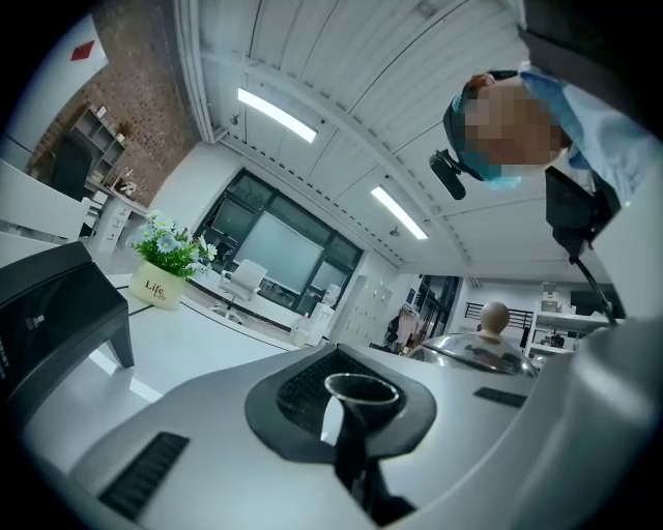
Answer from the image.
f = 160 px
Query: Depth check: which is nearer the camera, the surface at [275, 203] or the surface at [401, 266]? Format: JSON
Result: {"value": "surface at [275, 203]"}
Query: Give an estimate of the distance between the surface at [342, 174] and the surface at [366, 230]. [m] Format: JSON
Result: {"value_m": 1.66}
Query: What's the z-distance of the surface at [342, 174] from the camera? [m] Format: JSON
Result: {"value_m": 2.44}
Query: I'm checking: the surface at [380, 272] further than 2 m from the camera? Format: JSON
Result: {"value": true}
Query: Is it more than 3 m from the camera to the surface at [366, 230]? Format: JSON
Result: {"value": true}
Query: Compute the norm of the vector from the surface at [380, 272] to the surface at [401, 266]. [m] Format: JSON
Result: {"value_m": 0.76}
